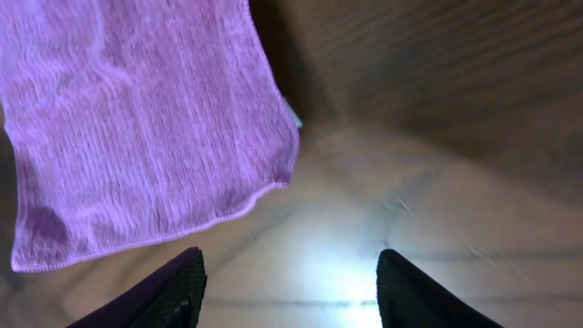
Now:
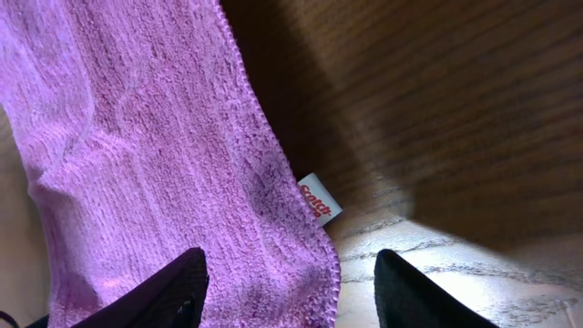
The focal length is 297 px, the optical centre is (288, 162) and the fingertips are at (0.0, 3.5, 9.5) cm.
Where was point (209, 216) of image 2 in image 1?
[196, 136]
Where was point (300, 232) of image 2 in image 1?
[274, 121]
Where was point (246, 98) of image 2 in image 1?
[248, 27]
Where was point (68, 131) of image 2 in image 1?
[65, 68]
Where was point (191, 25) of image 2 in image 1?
out of view
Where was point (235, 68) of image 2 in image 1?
[242, 7]
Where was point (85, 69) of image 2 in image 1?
[100, 11]
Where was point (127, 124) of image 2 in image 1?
[133, 58]
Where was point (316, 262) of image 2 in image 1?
[283, 143]
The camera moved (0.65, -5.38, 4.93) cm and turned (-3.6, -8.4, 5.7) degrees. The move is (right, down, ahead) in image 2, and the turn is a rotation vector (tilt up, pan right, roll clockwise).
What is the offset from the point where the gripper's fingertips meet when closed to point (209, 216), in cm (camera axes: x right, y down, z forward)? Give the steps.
Same point in image 1: (196, 136)
Lens distortion: small
Without the rotation = (196, 136) rotated by (3.6, 8.4, -5.7) degrees = (239, 125)
Disparity in y = 125 − 216 = -91 px
Pixels from centre = 125 − 162 = -37 px
Depth = (focal length × move down − pixels from centre × move ahead) / disparity = (297 × (-5.38) − (-37) × 4.93) / (-91) = (-1597.86 − (-182.41)) / (-91) = -1415.45 / (-91) = 15.6 cm
Right of the camera = (x − centre x) × depth / focal length = (209 − 288) × 15.6 / 297 = -4.1 cm
Down from the camera = (y − centre y) × depth / focal length = (216 − 162) × 15.6 / 297 = 2.8 cm
From the fingertips = (right, down, depth) − fingertips = (-4.1, 2.8, 15.6) − (0.0, 3.5, 9.5) = (-4.1, -0.7, 6.1) cm
Would closing now pinch that exact spot? no
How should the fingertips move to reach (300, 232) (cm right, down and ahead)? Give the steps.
Same point in image 1: (274, 121)
Lens distortion: small
Without the rotation = (274, 121) rotated by (3.6, 8.4, -5.7) degrees = (313, 101)
Disparity in y = 101 − 232 = -131 px
Pixels from centre = 101 − 162 = -61 px
Depth = (focal length × move down − pixels from centre × move ahead) / disparity = (297 × (-5.38) − (-61) × 4.93) / (-131) = (-1597.86 − (-300.73)) / (-131) = -1297.13 / (-131) = 9.9 cm
Right of the camera = (x − centre x) × depth / focal length = (300 − 288) × 9.9 / 297 = 0.4 cm
Down from the camera = (y − centre y) × depth / focal length = (232 − 162) × 9.9 / 297 = 2.3 cm
From the fingertips = (right, down, depth) − fingertips = (0.4, 2.3, 9.9) − (0.0, 3.5, 9.5) = (0.4, -1.2, 0.4) cm
Would closing now pinch that exact spot? maybe
